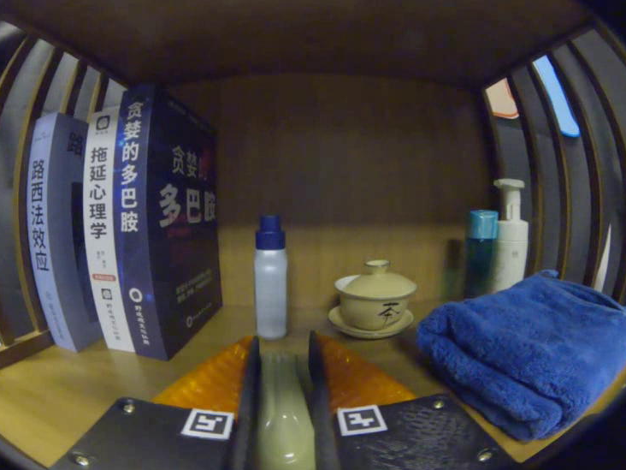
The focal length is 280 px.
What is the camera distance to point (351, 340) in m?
0.257

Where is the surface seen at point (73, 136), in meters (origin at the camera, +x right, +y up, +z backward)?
(-0.213, 0.103, -0.167)

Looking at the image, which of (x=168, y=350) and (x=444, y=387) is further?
(x=168, y=350)

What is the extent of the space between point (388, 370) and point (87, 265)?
270mm

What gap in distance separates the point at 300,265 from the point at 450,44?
14.83 inches

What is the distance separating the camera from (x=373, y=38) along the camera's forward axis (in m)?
0.239

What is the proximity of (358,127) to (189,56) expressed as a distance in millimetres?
244

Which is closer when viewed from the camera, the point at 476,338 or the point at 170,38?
the point at 476,338

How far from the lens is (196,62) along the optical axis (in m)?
0.271

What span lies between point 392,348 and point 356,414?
0.618 ft

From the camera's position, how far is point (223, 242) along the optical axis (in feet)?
1.111

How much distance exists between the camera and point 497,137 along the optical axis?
317mm

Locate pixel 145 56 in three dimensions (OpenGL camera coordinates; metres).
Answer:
(-0.197, 0.252, -0.227)

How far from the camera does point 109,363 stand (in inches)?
6.59

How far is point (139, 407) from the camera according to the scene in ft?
0.188

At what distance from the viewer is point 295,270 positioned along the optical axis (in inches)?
13.80

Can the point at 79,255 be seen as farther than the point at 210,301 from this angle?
No

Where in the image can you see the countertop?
(73, 395)

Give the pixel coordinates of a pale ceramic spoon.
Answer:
(283, 425)
